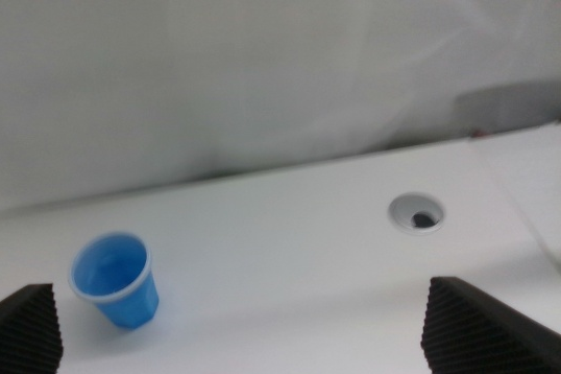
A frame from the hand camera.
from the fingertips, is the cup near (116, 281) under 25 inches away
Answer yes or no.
Yes.
